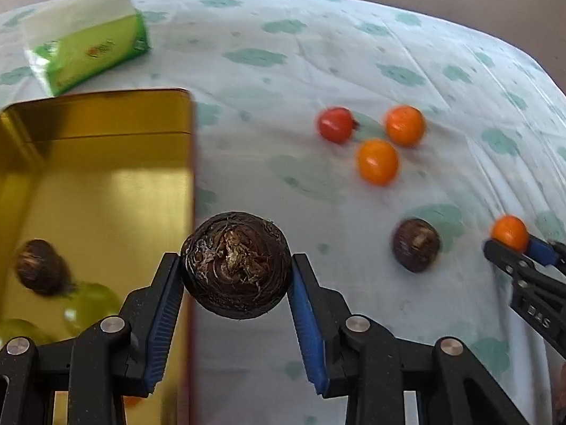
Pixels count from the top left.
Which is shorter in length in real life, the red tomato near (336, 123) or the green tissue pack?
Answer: the red tomato
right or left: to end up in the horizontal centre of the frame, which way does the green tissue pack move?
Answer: right
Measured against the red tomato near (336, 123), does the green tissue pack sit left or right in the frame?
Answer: left
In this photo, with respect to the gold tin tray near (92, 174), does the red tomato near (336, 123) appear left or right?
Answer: right
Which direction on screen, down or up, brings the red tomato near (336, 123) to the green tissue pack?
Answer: up
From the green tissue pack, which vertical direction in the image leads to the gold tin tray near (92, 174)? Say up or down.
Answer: down
